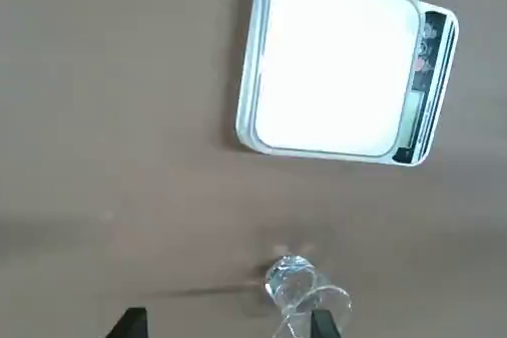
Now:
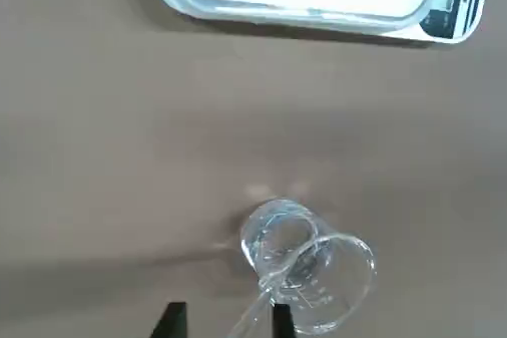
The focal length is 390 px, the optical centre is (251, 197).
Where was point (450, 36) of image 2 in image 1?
[409, 162]
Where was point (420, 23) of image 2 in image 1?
[392, 157]
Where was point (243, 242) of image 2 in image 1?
[268, 283]
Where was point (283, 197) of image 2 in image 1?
[295, 254]
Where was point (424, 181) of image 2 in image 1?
[389, 248]
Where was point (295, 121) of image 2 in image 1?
[307, 207]
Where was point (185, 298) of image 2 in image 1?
[225, 316]
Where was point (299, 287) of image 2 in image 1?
[300, 315]
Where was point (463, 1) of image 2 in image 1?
[418, 142]
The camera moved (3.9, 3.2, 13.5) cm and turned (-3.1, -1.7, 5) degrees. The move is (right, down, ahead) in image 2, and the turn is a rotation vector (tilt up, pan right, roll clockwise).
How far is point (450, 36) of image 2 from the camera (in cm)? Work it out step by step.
Same point in image 1: (409, 162)
Lens distortion: small
Without the rotation = (409, 162) rotated by (3.1, 1.7, -5) degrees = (419, 126)
Disparity in y = 126 - 36 = 90 px
Pixels from centre = 126 - 197 = -71 px
Depth = (focal length × move down - pixels from centre × move ahead) / disparity = (390 × 3.2 - (-71) × 13.5) / 90 = (1248 - (-958.5)) / 90 = 2206.5 / 90 = 24.5 cm
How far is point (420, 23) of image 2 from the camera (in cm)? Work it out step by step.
Same point in image 1: (392, 157)
Lens distortion: small
Without the rotation = (392, 157) rotated by (3.1, 1.7, -5) degrees = (401, 122)
Disparity in y = 122 - 23 = 99 px
Pixels from centre = 122 - 197 = -75 px
Depth = (focal length × move down - pixels from centre × move ahead) / disparity = (390 × 3.2 - (-75) × 13.5) / 99 = (1248 - (-1012.5)) / 99 = 2260.5 / 99 = 22.8 cm
